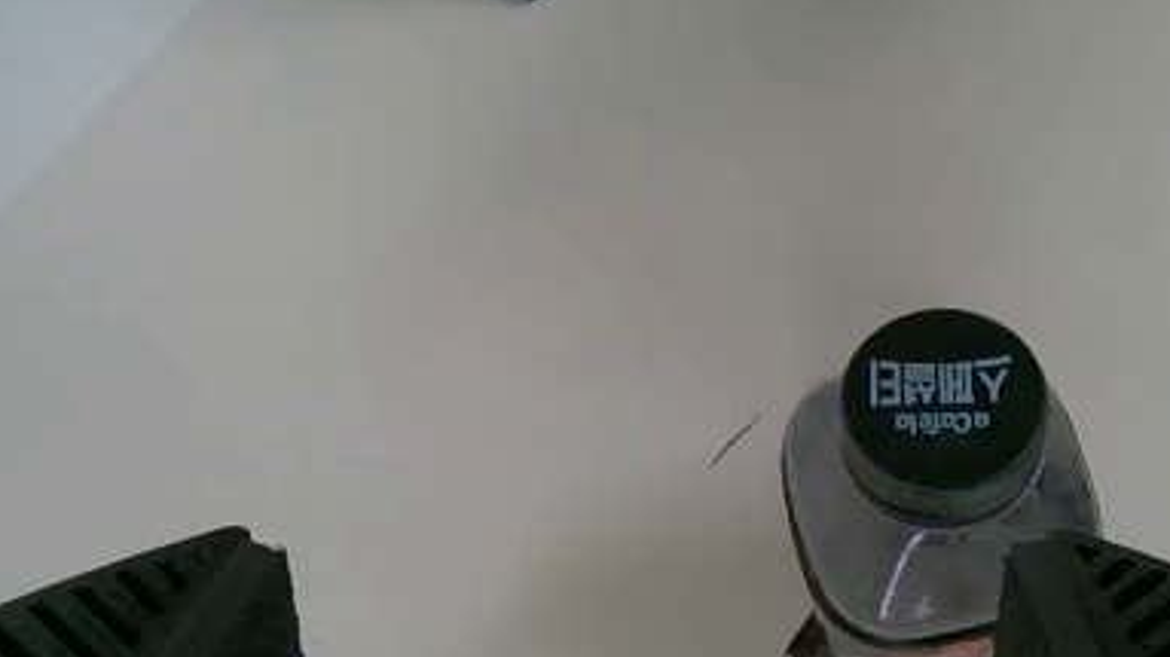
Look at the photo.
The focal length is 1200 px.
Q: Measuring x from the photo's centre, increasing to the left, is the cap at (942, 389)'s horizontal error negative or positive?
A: Negative.
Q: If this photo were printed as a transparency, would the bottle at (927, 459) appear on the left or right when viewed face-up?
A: Right.
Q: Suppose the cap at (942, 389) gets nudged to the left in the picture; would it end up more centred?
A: Yes.
